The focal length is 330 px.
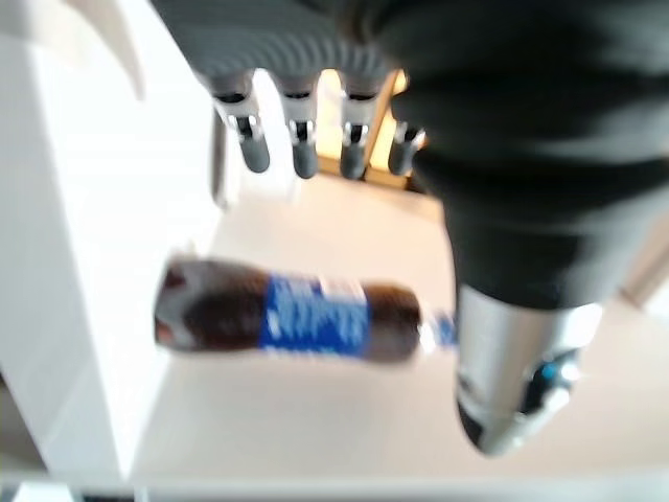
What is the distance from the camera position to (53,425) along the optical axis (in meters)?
0.173

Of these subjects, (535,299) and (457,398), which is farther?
(457,398)

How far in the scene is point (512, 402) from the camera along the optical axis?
89mm

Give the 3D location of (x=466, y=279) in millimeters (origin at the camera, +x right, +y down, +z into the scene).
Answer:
(30, 3, 79)

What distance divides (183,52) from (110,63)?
0.208ft

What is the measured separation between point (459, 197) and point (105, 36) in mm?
141

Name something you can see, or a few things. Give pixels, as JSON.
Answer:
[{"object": "bottle", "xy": [298, 322]}]

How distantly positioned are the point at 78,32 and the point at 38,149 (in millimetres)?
40

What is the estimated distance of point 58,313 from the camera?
0.444 feet

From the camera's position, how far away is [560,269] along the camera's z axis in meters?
0.065

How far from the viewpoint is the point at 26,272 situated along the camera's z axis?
0.123 metres

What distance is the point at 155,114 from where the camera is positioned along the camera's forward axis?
17.6cm

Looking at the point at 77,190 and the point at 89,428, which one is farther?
the point at 89,428

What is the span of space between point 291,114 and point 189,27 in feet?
0.251

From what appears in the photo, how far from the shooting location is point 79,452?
0.612 ft

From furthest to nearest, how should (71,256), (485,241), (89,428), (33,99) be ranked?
(89,428)
(71,256)
(33,99)
(485,241)

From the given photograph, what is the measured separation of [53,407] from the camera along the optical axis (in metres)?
0.165

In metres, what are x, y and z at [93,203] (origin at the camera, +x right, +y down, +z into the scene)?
(-0.097, -0.026, 0.129)
